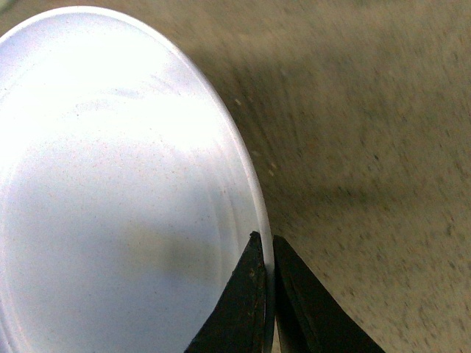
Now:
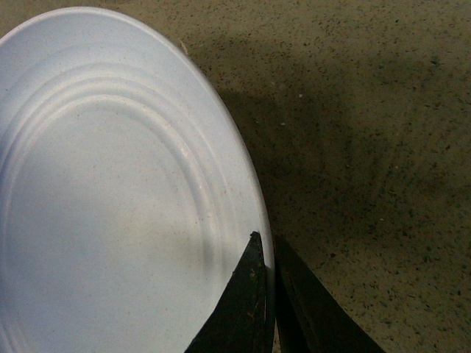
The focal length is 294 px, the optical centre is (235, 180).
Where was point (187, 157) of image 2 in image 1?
moved
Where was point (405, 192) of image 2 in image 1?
hidden
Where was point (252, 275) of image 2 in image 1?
on the gripper
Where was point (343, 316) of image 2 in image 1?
on the gripper
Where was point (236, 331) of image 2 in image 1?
on the gripper
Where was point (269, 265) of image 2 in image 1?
on the gripper
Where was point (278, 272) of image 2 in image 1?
on the gripper
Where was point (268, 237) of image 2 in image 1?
on the gripper
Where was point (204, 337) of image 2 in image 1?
on the gripper
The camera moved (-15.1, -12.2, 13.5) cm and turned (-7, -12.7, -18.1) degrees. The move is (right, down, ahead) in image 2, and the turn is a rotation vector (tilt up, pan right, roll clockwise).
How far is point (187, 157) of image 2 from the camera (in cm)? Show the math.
Same point in image 1: it moved, so can't triangulate
Depth ≈ 12.6 cm
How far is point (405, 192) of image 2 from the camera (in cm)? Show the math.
Same point in image 1: hidden, so can't triangulate
Depth ≈ 17.5 cm
